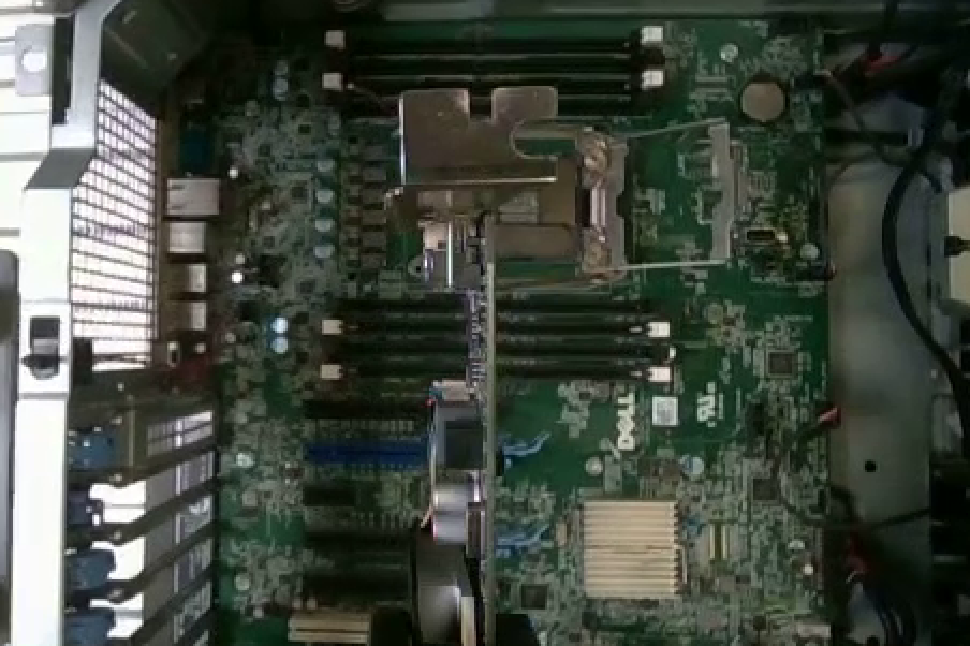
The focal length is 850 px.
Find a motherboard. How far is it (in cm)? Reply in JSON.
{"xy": [655, 492], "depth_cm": 39.2}
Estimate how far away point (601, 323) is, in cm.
39.5
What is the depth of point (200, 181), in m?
0.39
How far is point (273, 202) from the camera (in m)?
0.41
